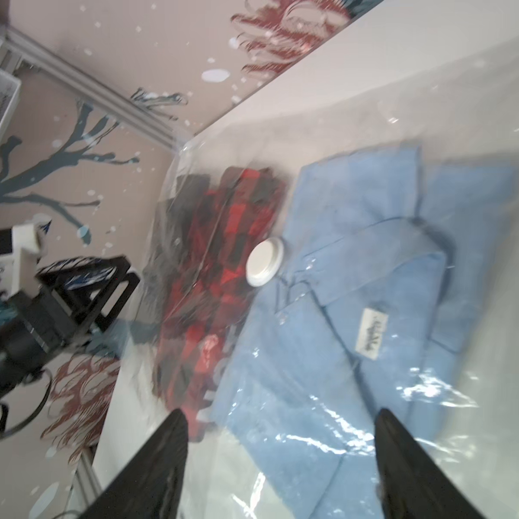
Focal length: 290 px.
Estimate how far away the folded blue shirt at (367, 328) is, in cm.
24.0
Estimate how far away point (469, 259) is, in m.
0.20
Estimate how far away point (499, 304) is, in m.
0.18
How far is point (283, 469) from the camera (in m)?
0.24
